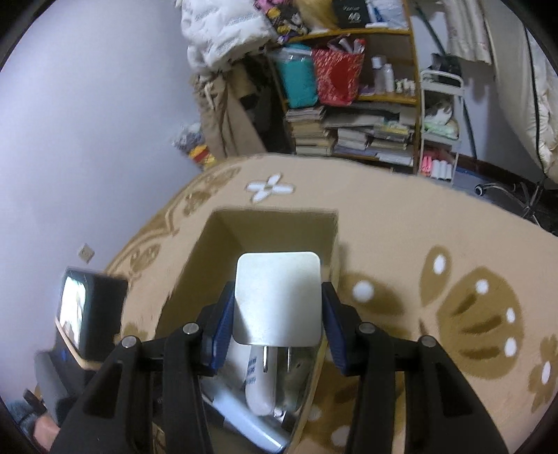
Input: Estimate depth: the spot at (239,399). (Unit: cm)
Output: about 16.5 centimetres
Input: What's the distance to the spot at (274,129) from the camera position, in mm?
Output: about 1170 millimetres
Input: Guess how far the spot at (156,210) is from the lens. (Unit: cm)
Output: about 116.2 centimetres
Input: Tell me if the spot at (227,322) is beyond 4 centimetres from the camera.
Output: yes
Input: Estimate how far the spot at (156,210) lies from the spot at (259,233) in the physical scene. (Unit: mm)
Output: about 1162 millimetres
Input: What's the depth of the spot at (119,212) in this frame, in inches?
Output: about 38.9 inches
